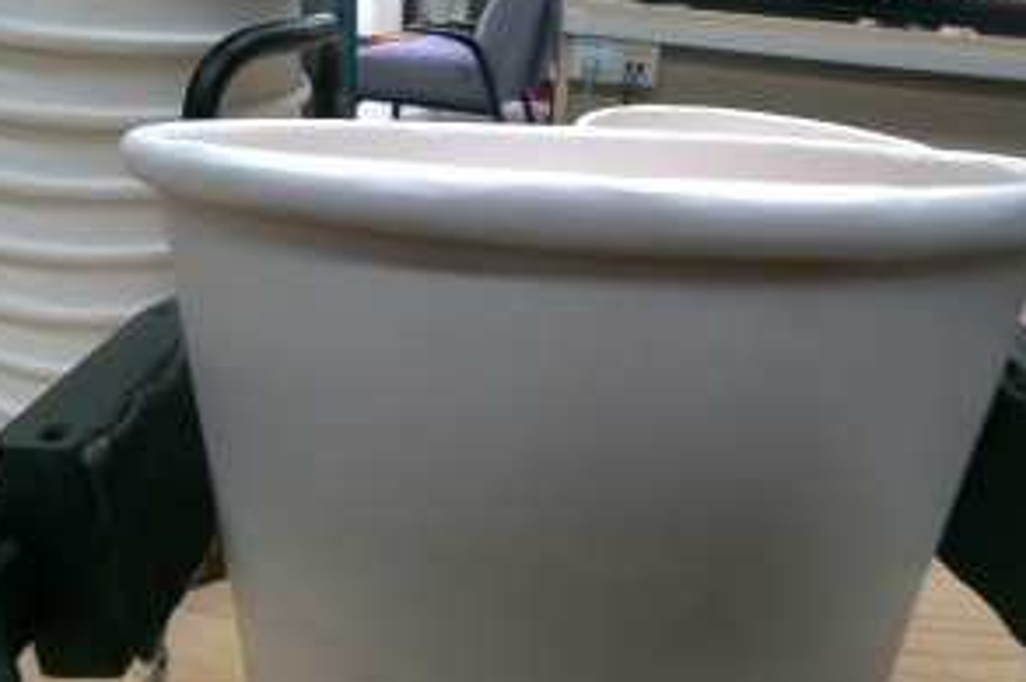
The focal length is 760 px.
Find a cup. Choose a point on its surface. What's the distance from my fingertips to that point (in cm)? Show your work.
Where the fingertips would meet: pixel (555, 327), depth ≈ 11.2 cm
Cup: pixel (597, 442), depth ≈ 5.1 cm
Forward = object depth - fingertip depth = 5.1 - 11.2 = -6.1 cm
Right of the fingertips ≈ -0.2 cm
Down from the fingertips ≈ 0.4 cm
Distance = sqrt(forward^2 + right^2 + down^2) = sqrt((-6.1)^2 + (-0.2)^2 + 0.4^2) = 6.1 cm
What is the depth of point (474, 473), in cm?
5.3
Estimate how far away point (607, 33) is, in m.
1.47
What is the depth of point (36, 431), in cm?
6.3
